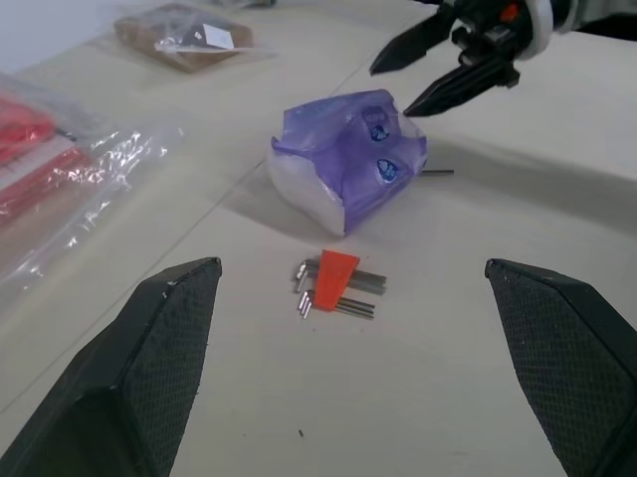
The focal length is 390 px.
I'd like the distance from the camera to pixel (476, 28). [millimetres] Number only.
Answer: 285
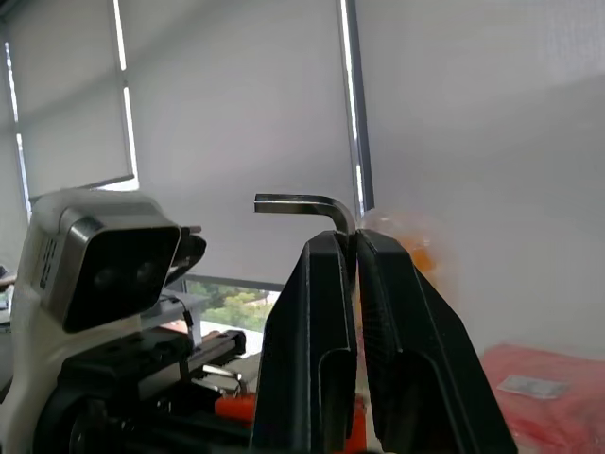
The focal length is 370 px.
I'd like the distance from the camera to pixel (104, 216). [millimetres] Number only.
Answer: 120
